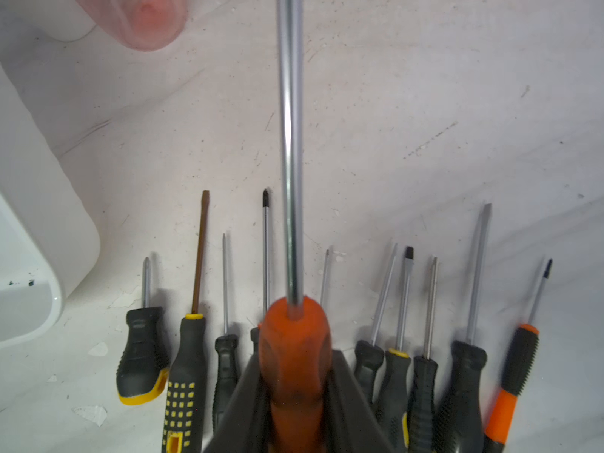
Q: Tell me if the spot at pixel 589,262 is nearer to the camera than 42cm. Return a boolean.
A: True
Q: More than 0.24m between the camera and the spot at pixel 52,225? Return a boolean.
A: False
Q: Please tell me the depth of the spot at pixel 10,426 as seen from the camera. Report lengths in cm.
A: The depth is 20.8cm.
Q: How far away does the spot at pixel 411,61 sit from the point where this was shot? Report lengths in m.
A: It's roughly 0.231m from the lens.
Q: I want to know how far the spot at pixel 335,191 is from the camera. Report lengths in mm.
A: Close to 219mm.
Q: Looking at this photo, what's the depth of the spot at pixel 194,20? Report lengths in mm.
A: Roughly 248mm.
